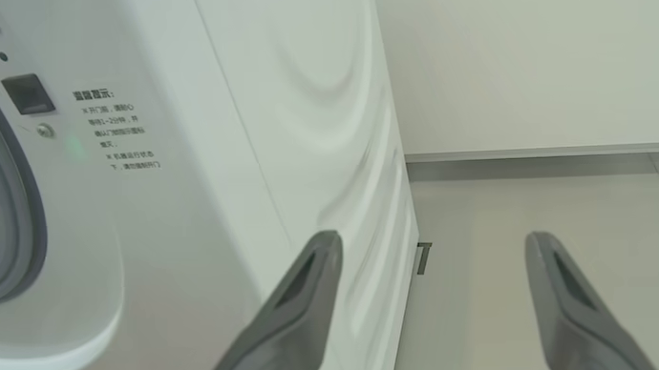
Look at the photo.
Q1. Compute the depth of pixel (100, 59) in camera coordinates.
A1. 0.246 meters

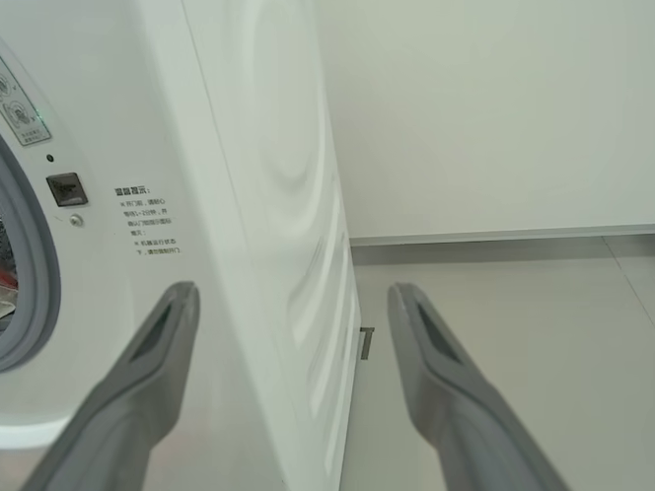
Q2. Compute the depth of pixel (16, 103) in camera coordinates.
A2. 0.274 meters

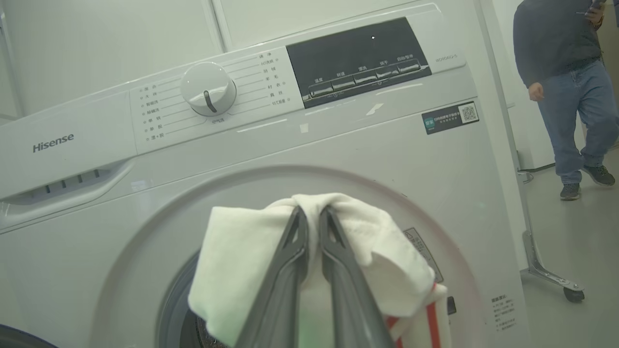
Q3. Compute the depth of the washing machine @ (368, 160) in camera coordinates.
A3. 0.245 meters

